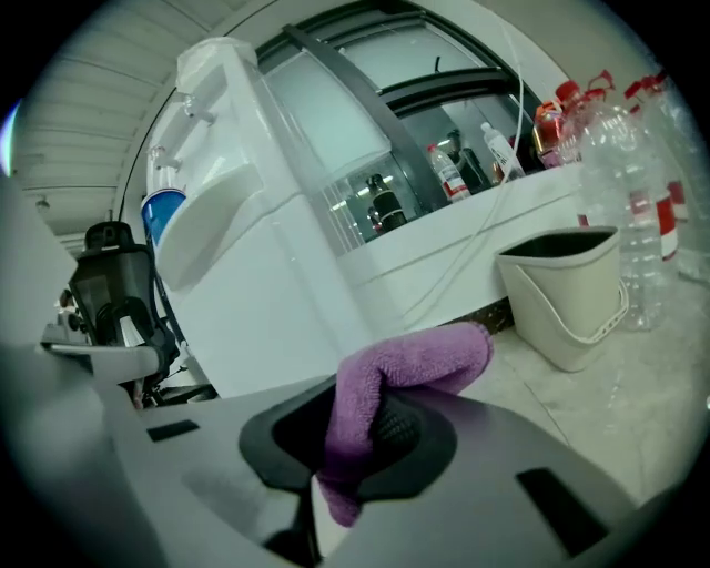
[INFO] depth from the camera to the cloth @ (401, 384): 7.5 cm
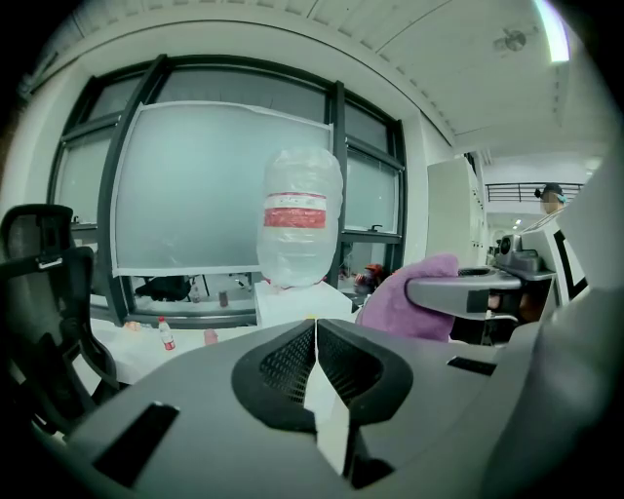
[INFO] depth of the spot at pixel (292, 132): 94.1 cm
